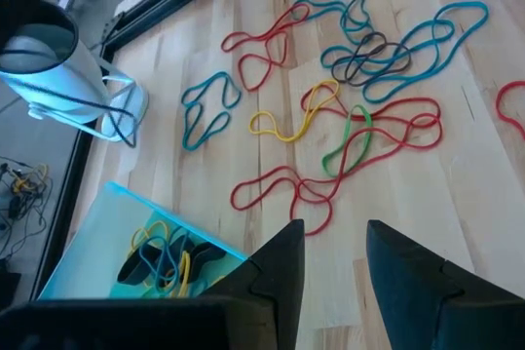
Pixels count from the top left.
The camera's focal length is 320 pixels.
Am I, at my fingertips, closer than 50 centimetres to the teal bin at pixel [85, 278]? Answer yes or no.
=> Yes.
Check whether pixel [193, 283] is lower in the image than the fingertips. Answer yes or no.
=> Yes.
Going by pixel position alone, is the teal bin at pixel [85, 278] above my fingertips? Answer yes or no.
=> No.
